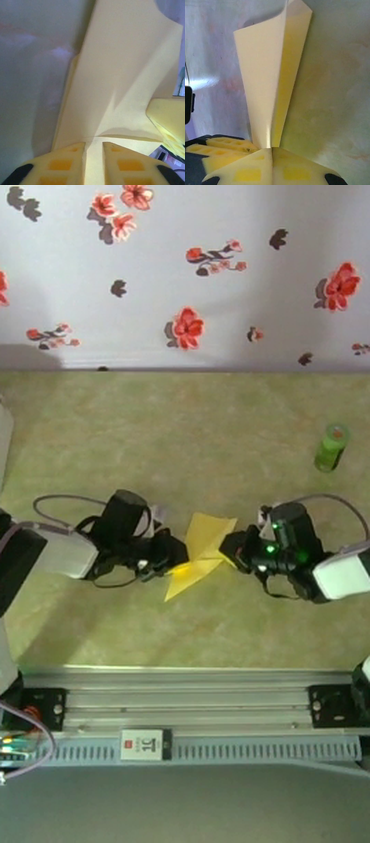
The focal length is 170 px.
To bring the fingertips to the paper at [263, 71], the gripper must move 0.006 m to the left, 0.031 m up and 0.050 m forward.
